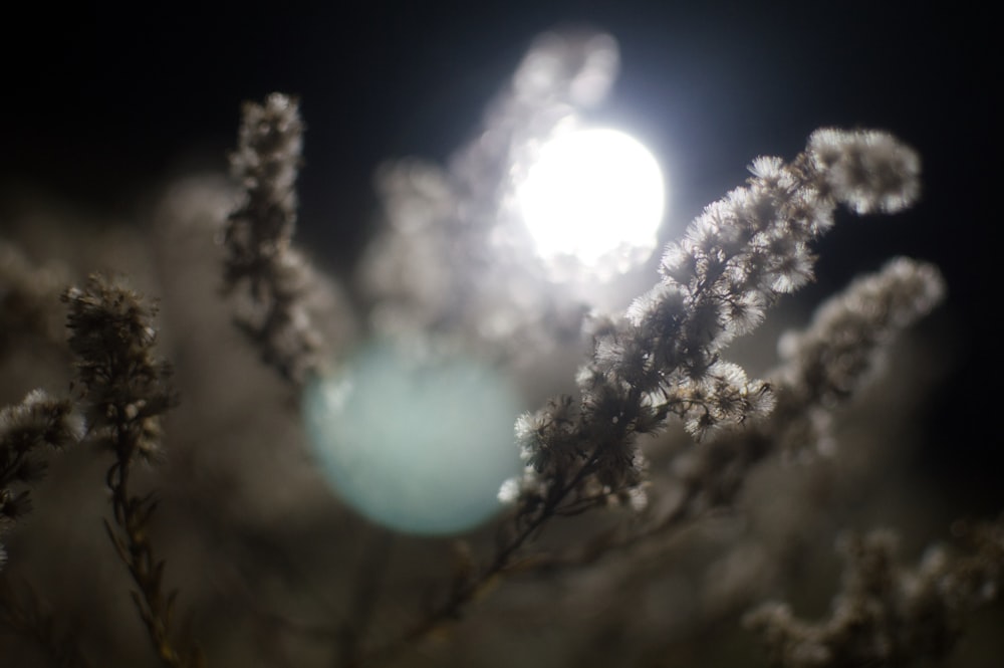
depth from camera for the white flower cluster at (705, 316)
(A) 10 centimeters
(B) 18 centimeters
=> (B) 18 centimeters
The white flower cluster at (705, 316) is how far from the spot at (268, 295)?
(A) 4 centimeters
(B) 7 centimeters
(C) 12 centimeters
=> (C) 12 centimeters
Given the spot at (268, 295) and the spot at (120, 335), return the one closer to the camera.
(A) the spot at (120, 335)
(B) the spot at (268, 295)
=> (A) the spot at (120, 335)
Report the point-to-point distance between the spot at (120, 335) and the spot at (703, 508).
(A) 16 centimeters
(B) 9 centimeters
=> (A) 16 centimeters
